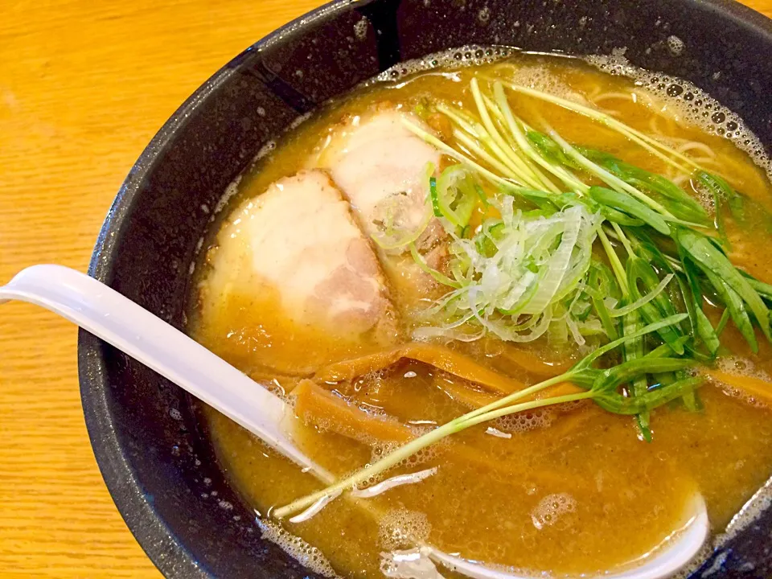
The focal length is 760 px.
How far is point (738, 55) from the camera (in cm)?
20.2
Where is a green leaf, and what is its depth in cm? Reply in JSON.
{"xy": [652, 186], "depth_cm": 20.2}
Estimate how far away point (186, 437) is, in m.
0.193
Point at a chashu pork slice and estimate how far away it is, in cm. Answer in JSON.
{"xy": [297, 279], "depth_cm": 21.1}
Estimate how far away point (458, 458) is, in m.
0.188
